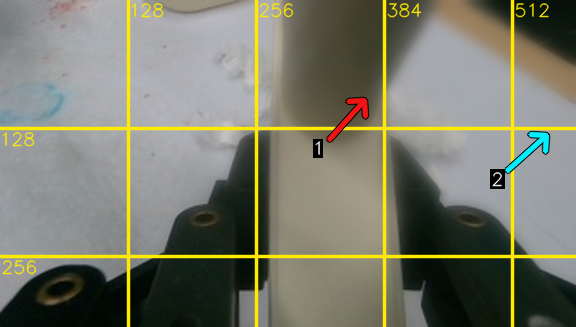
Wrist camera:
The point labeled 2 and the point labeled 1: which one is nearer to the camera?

point labeled 1

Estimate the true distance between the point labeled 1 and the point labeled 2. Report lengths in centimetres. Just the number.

30.0

